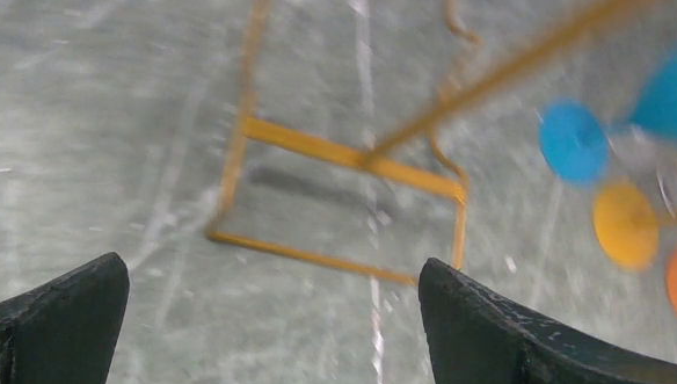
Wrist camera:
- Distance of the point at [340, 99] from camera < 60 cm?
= Yes.
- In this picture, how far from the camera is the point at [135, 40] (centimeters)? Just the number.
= 30.4
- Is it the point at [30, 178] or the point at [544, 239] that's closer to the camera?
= point at [30, 178]
